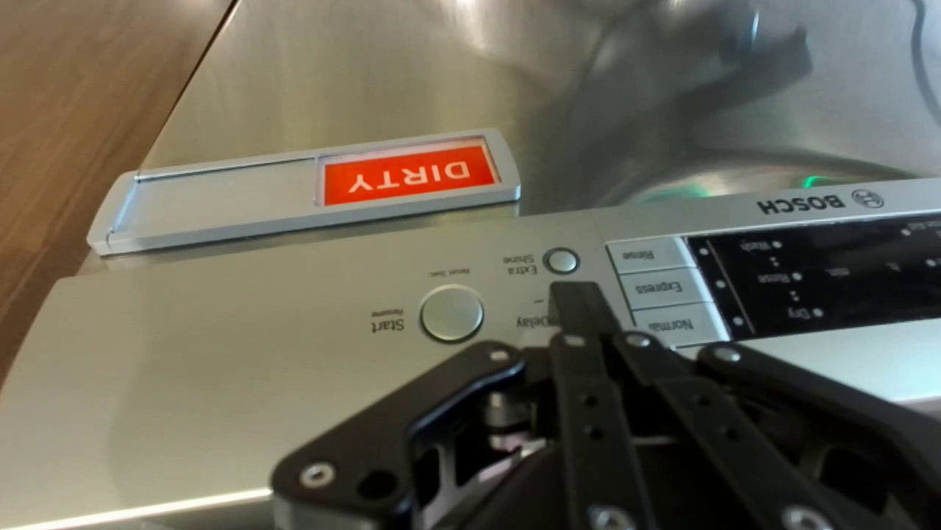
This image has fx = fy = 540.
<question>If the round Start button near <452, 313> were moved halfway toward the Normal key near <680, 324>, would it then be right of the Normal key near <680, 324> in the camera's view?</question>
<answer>no</answer>
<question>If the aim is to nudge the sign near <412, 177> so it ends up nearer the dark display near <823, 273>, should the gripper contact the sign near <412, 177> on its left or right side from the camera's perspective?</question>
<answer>left</answer>
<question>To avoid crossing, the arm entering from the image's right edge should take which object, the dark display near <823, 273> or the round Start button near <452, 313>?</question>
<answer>the dark display</answer>
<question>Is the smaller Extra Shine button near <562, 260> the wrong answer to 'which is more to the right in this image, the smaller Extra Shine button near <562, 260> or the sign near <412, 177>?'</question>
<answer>no</answer>
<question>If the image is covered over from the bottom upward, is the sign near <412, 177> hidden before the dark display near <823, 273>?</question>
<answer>no</answer>
